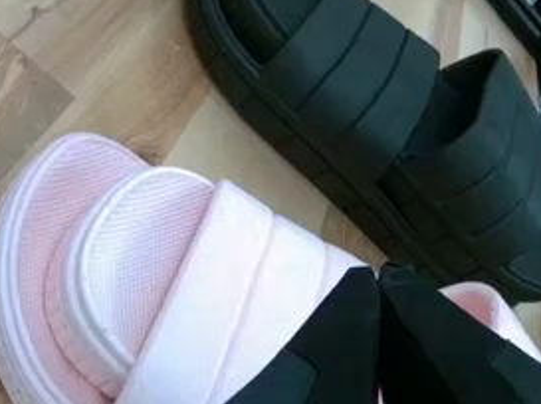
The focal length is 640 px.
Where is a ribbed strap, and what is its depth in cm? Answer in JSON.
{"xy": [353, 68], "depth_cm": 32.5}
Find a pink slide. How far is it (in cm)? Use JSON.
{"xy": [155, 284], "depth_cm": 19.6}
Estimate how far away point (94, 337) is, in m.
0.182
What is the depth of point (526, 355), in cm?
7.1
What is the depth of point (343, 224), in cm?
35.5
